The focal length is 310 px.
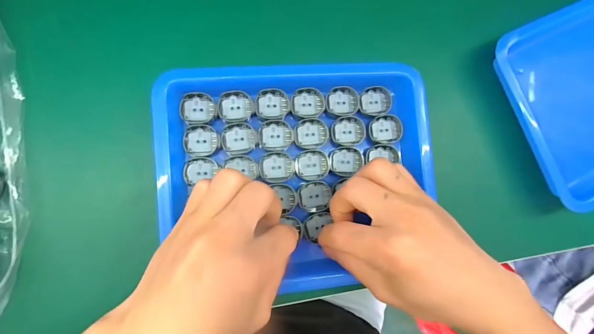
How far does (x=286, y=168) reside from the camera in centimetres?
25.7

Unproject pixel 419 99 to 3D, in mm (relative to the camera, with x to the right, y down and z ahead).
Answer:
(105, -58, 265)

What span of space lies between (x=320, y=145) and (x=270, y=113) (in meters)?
0.050

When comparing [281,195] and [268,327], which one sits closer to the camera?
[281,195]

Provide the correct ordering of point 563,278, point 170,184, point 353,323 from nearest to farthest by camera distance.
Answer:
point 170,184
point 353,323
point 563,278

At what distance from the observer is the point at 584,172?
0.312 meters

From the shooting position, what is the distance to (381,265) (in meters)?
0.189

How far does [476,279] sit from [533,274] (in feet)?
1.587

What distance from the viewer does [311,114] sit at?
26.2 centimetres

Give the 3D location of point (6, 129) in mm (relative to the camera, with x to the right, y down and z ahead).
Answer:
(-221, -29, 236)

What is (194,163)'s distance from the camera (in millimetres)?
247

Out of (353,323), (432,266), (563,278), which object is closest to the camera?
(432,266)

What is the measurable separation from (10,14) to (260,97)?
0.630 feet

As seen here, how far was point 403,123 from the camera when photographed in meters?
0.267

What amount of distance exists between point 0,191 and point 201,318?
194 millimetres

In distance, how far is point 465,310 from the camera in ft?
0.624

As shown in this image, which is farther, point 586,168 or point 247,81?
point 586,168

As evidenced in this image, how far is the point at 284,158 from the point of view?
0.257m

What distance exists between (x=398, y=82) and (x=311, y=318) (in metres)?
0.290

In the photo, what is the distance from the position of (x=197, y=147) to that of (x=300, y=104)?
0.092 m

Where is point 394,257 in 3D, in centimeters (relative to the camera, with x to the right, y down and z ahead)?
(5.7, 5.4, 18.3)

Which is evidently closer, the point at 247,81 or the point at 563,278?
the point at 247,81

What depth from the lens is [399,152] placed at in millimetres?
266
